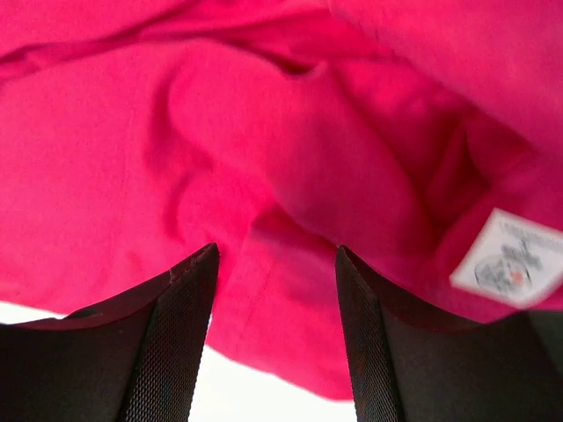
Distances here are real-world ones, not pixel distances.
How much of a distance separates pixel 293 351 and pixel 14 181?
0.209 meters

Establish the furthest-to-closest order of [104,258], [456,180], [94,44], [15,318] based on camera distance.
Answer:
1. [15,318]
2. [104,258]
3. [94,44]
4. [456,180]

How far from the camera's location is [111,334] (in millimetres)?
62

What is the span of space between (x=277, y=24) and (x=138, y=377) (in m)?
0.139

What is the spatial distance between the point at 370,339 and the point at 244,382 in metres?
0.200

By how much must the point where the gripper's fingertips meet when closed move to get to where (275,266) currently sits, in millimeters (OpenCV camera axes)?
(-1, 11, 31)

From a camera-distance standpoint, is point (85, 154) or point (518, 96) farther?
point (85, 154)

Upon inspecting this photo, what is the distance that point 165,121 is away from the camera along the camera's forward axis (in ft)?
0.578

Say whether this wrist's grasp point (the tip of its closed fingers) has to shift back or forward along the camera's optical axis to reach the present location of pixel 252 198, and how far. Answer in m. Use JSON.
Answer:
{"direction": "forward", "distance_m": 0.033}

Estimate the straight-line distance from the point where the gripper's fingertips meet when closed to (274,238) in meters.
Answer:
0.024

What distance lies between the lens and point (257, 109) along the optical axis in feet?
0.511

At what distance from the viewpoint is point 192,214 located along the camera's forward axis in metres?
0.197

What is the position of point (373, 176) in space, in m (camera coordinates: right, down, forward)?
(0.036, -0.014, 0.147)

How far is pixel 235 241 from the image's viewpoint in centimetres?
19.3

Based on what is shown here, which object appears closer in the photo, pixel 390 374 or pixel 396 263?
pixel 390 374

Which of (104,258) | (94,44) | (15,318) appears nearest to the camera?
(94,44)

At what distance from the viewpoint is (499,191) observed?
0.116 metres

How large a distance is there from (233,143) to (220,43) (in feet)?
0.148

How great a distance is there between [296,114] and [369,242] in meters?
0.065

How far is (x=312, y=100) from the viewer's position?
0.143 metres

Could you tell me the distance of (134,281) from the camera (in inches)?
9.04

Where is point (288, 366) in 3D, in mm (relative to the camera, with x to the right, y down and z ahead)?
(-1, 91, 199)

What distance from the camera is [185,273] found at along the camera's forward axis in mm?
109

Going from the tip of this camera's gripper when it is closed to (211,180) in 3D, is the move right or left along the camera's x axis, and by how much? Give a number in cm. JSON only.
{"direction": "left", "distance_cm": 3.6}

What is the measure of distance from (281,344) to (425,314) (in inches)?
5.32

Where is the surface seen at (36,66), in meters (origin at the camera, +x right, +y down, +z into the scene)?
(-0.138, -0.078, 0.186)

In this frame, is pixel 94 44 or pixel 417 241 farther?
pixel 94 44
